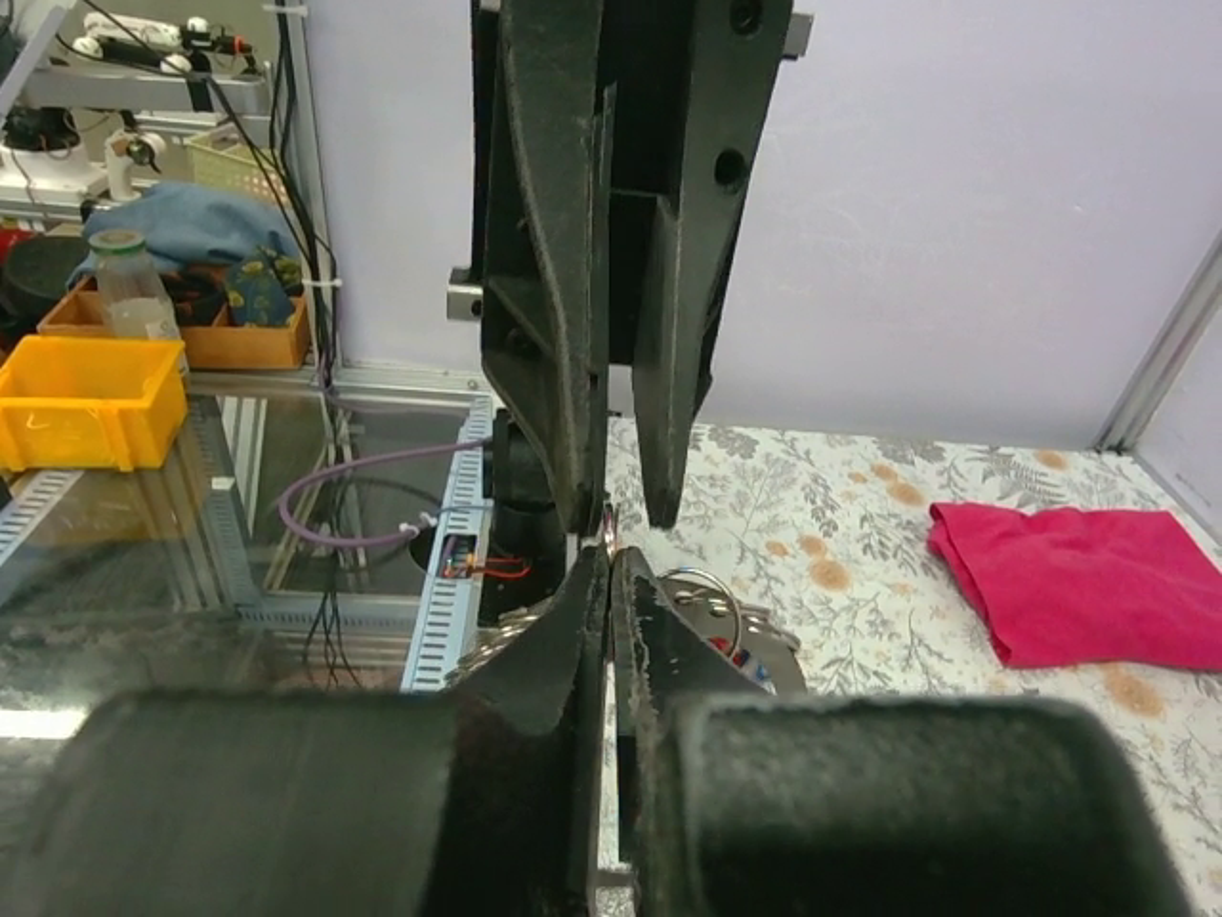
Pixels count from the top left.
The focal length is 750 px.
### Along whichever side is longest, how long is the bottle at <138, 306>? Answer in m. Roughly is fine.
At its longest, the bottle at <138, 306> measures roughly 0.10 meters.

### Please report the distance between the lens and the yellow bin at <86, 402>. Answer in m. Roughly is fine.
The z-distance from the camera to the yellow bin at <86, 402> is 0.65 meters.

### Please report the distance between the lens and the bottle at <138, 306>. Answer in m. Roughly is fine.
From the viewpoint of this photo, the bottle at <138, 306> is 0.74 meters away.

